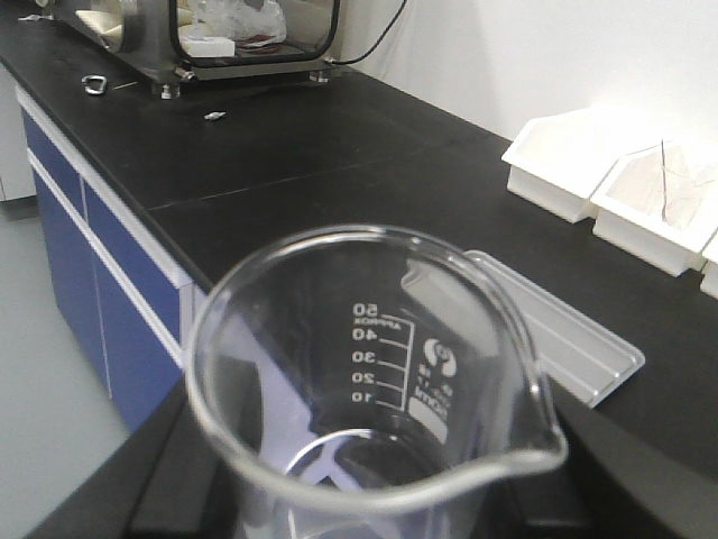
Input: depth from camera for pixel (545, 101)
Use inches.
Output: 42.9
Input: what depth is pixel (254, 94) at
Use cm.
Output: 119.4
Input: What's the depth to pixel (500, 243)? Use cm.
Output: 79.4
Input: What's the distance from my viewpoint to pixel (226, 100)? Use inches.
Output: 45.0
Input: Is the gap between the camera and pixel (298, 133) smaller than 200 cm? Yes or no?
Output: yes
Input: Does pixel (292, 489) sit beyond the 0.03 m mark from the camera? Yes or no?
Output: yes
